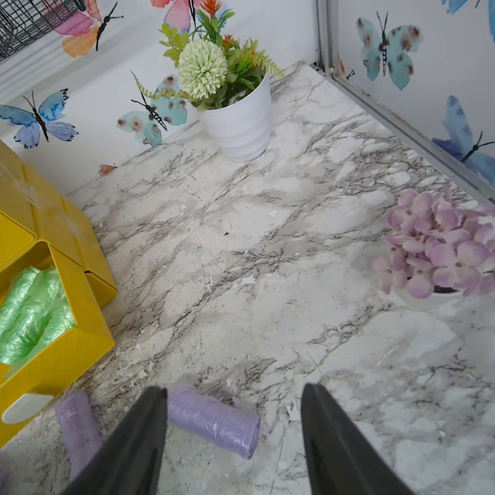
If a zoomed-in crop is centered on the green roll at (3, 317) and I want it on the purple roll at (225, 425) instead, which way do I slide the crop, right or left?
Right

If a horizontal line swept down the image from its top edge, which would it touch first, the purple roll at (225, 425) or the green roll at (3, 317)?
The green roll

Imagine looking back at the camera from the far side of the scene. Would the purple roll at (225, 425) be on your right or left compared to the green roll at (3, 317)?
Left

